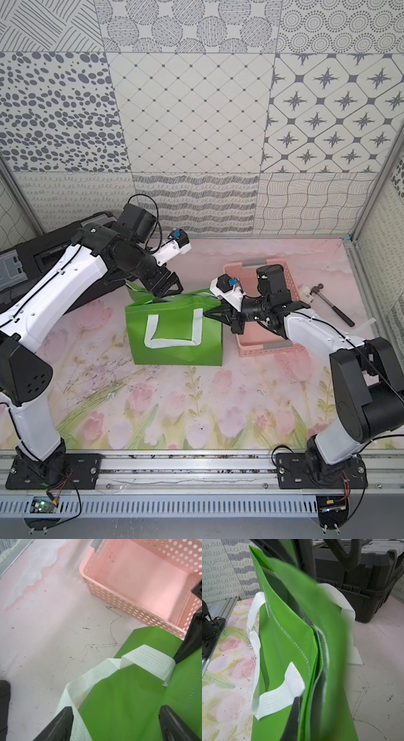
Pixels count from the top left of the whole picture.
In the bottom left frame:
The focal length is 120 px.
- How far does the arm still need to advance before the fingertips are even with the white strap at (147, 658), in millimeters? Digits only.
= 58
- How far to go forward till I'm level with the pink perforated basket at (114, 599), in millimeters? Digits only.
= 236
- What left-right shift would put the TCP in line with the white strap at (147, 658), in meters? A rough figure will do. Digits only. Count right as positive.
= 0.04
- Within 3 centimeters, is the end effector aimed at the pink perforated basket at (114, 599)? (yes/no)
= No
